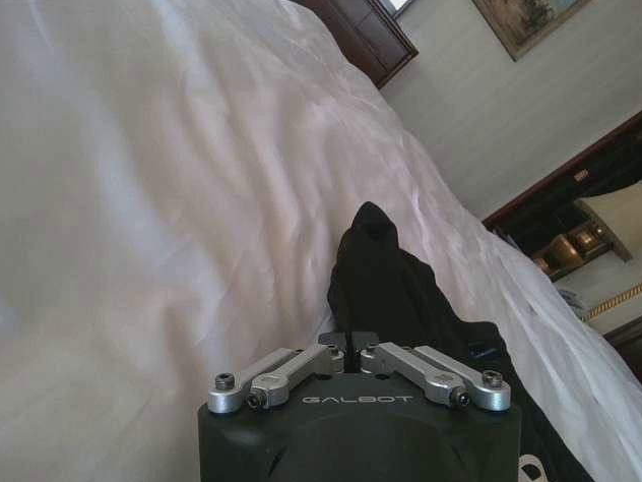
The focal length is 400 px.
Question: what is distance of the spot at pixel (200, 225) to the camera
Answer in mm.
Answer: 197

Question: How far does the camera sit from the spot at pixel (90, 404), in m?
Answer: 0.107

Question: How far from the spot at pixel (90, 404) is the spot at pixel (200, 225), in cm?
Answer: 10.4

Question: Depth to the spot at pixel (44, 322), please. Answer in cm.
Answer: 10.8

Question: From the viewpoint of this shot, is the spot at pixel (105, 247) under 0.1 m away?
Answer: nope

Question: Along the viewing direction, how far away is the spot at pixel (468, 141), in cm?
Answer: 326.1

